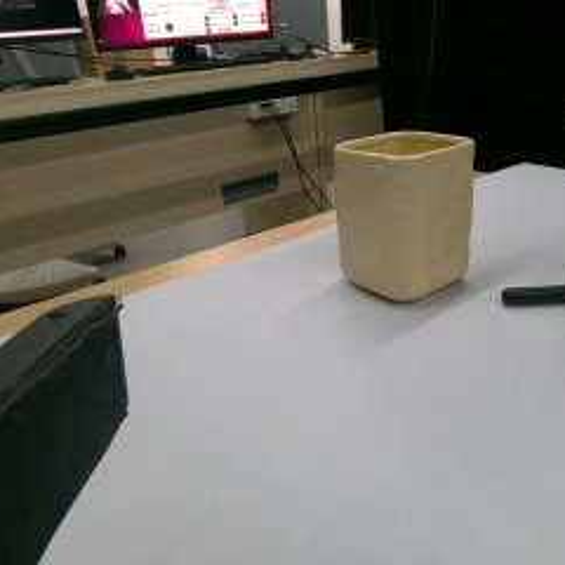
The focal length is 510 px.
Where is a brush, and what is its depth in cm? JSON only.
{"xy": [544, 293], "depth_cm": 36.2}
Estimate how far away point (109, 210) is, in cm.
143.5
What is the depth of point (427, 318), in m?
0.358
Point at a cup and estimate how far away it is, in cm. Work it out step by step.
Location: (403, 213)
Endpoints: (337, 217), (472, 217)
Apparent size = 472 - 337 = 135 px
Actual size ≈ 9.8 cm
Depth = focal length × actual size / apparent size = 510 × 9.8 / 135 = 37.0 cm
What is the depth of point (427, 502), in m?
0.218
